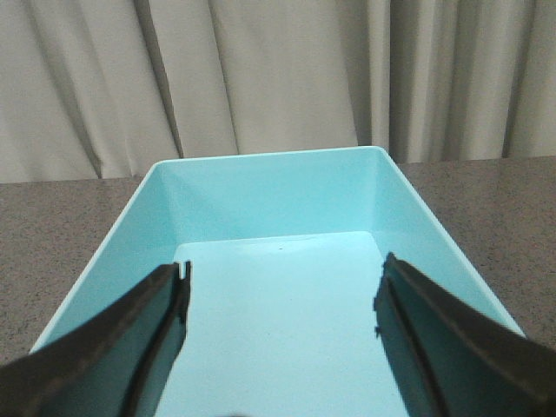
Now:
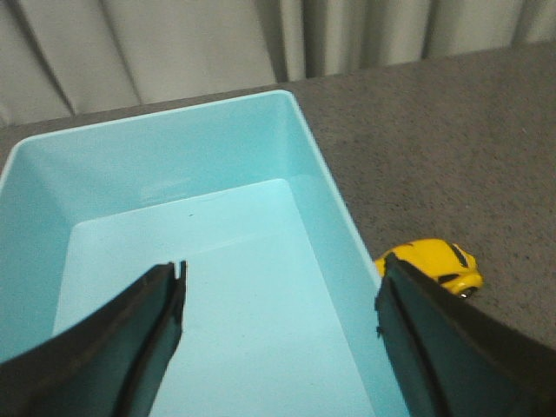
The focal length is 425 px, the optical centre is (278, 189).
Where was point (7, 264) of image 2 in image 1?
[134, 245]
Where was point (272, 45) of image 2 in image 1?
[362, 131]
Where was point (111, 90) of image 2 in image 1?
[221, 154]
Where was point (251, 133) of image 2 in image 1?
[344, 182]
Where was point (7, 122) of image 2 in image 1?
[132, 173]
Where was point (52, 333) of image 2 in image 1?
hidden
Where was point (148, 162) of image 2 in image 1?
[252, 196]
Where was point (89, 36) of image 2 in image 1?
[215, 106]
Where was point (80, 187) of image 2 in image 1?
[192, 210]
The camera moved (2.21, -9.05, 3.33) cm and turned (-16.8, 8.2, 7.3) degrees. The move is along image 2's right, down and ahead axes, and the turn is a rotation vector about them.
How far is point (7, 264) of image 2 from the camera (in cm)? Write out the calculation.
In image 1: (134, 245)
Lens distortion: small
With the camera's turn undone = (134, 245) rotated by (16.8, -8.2, -7.3) degrees = (63, 142)
Disparity in y = 142 - 264 = -122 px
Pixels from centre = 142 - 189 = -47 px
Depth = (focal length · move down - pixels from centre · move ahead) / disparity = (425 · (-9.05) - (-47) · 3.33) / (-122) = (-3846.25 - (-156.51)) / (-122) = -3689.74 / (-122) = 30.2 cm
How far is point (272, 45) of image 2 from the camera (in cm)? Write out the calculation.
In image 1: (362, 131)
Lens distortion: small
With the camera's turn undone = (362, 131) rotated by (16.8, -8.2, -7.3) degrees = (288, -10)
Disparity in y = -10 - 45 = -55 px
Pixels from centre = -10 - 189 = -199 px
Depth = (focal length · move down - pixels from centre · move ahead) / disparity = (425 · (-9.05) - (-199) · 3.33) / (-55) = (-3846.25 - (-662.67)) / (-55) = -3183.58 / (-55) = 57.9 cm
